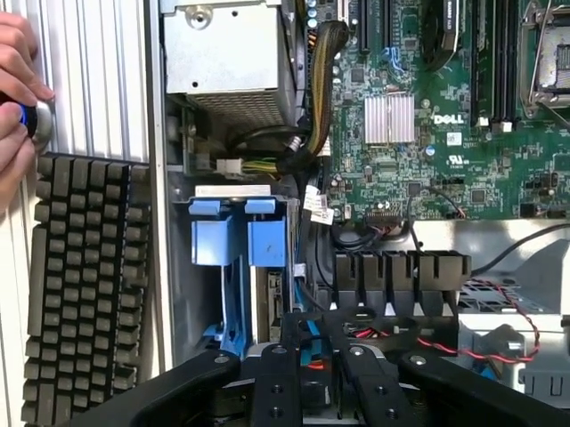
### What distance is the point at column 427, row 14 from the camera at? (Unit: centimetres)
29.2

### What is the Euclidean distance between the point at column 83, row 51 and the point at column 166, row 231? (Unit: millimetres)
297

